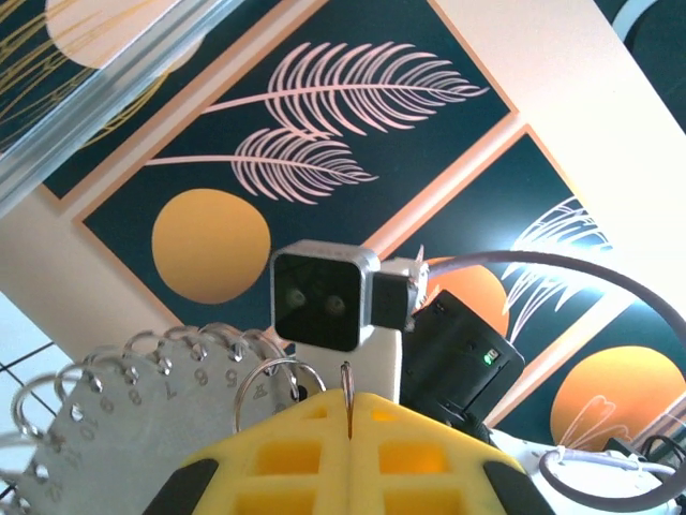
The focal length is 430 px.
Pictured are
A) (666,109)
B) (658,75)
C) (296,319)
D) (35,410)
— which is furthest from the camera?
(658,75)

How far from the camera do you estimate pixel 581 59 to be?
0.67 m

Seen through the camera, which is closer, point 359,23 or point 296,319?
point 296,319

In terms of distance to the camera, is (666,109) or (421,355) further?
(666,109)

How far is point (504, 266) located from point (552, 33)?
1.228 ft

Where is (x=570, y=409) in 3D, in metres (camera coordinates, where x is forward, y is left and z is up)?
(0.746, -0.408, -0.265)

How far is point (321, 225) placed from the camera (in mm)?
666

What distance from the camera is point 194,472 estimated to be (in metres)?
0.06

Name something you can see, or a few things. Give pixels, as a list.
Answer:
- flat silver plate (117, 407)

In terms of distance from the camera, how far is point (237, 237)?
0.66 meters

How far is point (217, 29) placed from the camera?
616mm

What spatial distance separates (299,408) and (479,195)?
65.9 centimetres

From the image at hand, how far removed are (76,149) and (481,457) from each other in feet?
2.33

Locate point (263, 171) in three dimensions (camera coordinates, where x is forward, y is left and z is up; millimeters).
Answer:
(648, 119, 135)

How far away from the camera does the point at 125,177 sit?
2.064ft

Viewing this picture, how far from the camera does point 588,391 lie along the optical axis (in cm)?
74.5

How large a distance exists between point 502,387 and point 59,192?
0.66m

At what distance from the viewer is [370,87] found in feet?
2.12
